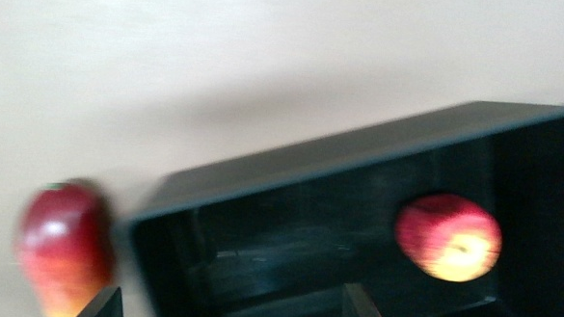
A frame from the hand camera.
Suppose you stand behind the camera facing the same way. Which shoulder, right or left, is the apple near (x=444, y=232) closer to?
A: right
B: left
=> A
Which side should I shove the apple from, left or right, so it slides out of the frame across the more distant side edge?
A: right
B: left
=> A
